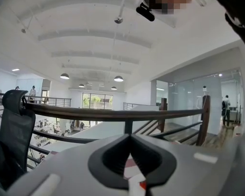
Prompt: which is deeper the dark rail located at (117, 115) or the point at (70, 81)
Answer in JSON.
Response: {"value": "point at (70, 81)"}

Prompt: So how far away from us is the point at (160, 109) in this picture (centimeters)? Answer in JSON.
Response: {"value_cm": 234.4}

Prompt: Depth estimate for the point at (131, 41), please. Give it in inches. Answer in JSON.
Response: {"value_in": 101.5}

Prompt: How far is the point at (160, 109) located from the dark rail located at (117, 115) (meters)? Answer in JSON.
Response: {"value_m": 2.316}

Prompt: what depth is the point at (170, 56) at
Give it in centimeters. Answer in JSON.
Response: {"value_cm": 184.3}

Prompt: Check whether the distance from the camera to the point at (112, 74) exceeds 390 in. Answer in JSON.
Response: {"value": false}

